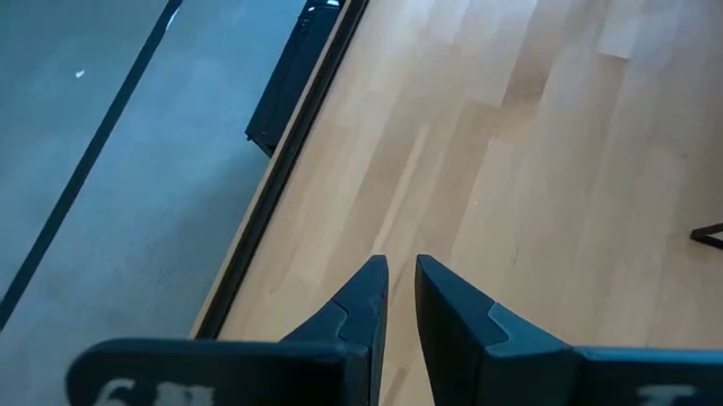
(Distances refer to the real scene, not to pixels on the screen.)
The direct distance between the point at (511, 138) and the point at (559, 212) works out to 0.116 m.
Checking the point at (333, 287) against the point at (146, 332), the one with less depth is the point at (333, 287).
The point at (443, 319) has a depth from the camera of 0.076 m.
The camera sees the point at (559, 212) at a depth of 0.460 m.
